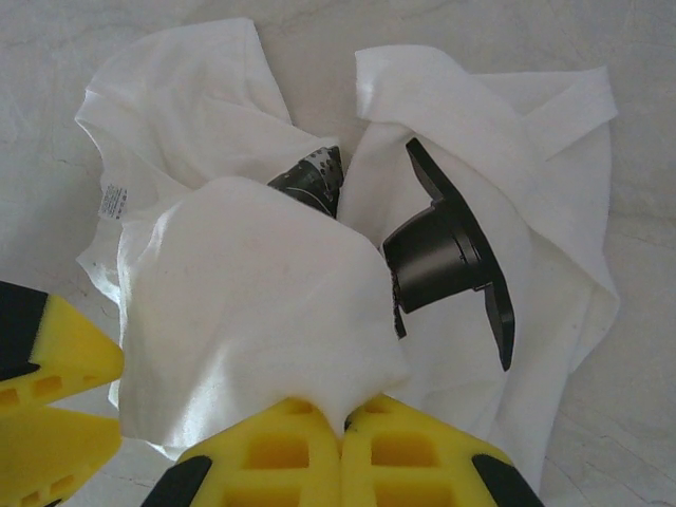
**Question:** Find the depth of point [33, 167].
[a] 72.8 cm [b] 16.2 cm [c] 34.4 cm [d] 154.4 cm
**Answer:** [c]

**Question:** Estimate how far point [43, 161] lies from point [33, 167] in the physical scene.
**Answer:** 1.2 cm.

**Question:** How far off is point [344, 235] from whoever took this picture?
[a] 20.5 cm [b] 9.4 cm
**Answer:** [b]

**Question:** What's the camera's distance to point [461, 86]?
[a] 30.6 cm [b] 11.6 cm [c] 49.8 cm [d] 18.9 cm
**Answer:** [d]

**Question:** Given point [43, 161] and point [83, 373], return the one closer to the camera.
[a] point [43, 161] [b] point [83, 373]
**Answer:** [b]

